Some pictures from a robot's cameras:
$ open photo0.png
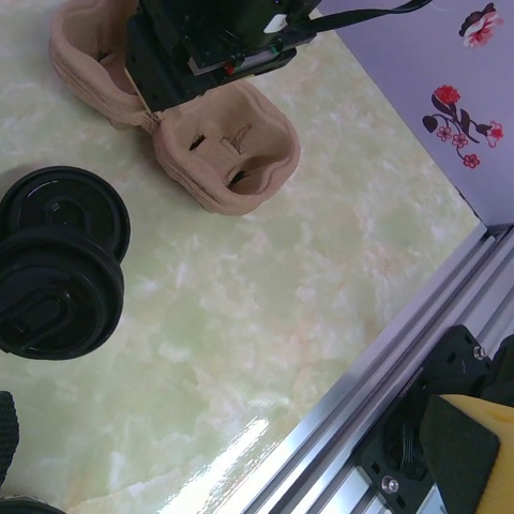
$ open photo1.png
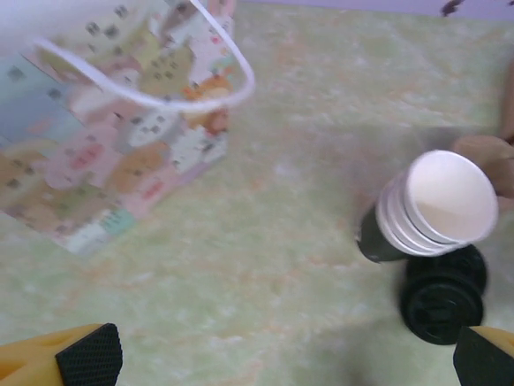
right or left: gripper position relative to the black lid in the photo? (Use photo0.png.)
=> right
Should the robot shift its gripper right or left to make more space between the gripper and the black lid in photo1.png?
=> left
